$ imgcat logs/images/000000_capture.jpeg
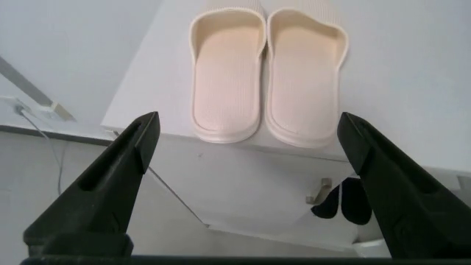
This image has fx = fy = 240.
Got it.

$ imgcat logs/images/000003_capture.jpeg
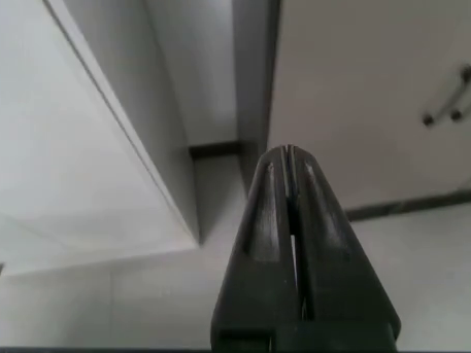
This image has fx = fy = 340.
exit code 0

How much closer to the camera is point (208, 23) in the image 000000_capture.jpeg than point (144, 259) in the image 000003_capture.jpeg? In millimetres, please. 564
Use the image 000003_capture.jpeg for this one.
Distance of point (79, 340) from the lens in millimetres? 819
